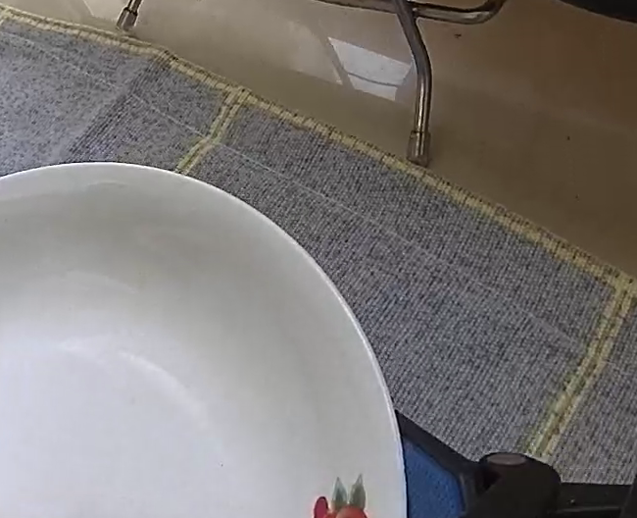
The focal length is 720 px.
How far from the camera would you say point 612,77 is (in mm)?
227

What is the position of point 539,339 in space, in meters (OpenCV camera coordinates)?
(0.060, 0.021, 0.190)

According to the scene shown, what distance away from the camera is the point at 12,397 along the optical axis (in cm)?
16.5

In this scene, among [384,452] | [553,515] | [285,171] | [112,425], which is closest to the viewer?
[553,515]

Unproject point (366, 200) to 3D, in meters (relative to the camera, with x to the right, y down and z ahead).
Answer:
(0.015, -0.018, 0.223)

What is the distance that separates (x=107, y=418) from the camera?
15.8 centimetres

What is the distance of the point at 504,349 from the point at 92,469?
0.11 meters

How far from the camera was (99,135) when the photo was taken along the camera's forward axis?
10.28 inches

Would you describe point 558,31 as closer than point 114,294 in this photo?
No

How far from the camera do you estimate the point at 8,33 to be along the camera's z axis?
0.31m

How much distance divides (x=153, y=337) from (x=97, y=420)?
0.92 inches

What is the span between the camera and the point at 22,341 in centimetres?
16.9

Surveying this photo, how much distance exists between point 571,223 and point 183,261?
11.5 cm

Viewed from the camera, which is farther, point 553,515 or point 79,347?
point 79,347

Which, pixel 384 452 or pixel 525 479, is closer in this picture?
pixel 525 479

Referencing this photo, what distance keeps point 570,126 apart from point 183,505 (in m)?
0.16

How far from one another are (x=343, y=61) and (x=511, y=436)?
0.14 m

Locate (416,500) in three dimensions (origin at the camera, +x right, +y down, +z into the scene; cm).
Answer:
(1.7, 3.8, 11.3)

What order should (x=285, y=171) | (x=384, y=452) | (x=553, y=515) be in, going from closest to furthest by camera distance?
1. (x=553, y=515)
2. (x=384, y=452)
3. (x=285, y=171)

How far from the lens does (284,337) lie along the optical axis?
14.3 cm

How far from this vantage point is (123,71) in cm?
27.7

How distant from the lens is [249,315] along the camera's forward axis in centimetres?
14.9

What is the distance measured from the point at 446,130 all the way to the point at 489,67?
0.03 m
